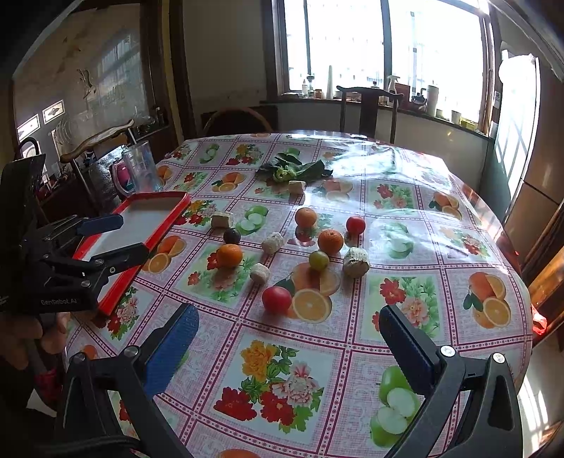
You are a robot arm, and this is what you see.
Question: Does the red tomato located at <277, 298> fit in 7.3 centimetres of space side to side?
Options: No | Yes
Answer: Yes

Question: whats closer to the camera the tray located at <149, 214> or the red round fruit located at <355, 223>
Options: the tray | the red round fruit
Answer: the red round fruit

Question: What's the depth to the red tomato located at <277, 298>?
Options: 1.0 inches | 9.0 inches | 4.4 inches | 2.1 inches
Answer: 9.0 inches

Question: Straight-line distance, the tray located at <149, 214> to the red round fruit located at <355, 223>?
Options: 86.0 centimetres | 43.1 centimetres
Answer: 43.1 centimetres

